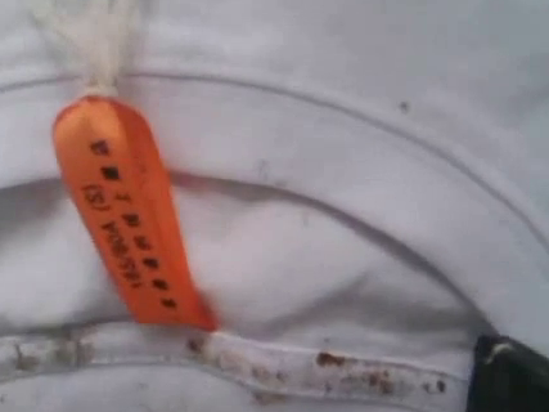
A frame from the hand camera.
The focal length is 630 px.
the point at (529,125) to the point at (370,186) dist (centimeters) ... 3.1
camera range to the point at (139,111) (centimeters) ... 12.2
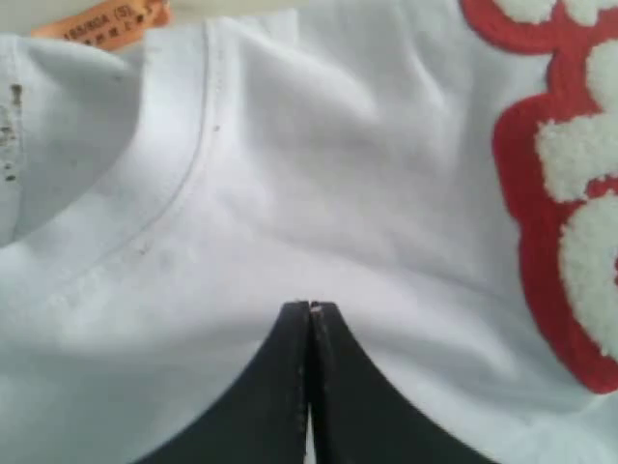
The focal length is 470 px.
the point at (95,217) to the point at (338,232) dist (centimeters) ... 8.1
camera range to the point at (338,232) (centimeters) ... 16.9
